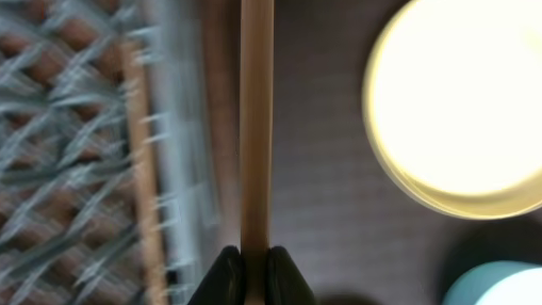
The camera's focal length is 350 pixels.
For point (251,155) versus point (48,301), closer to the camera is point (251,155).
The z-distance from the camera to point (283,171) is 28.0 cm.
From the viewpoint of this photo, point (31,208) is 25.7 cm away.
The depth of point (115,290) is 26.6 cm.
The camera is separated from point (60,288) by 26.2 cm.
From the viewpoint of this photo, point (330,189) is 28.4 cm away.
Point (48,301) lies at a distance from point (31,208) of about 7.4 cm.
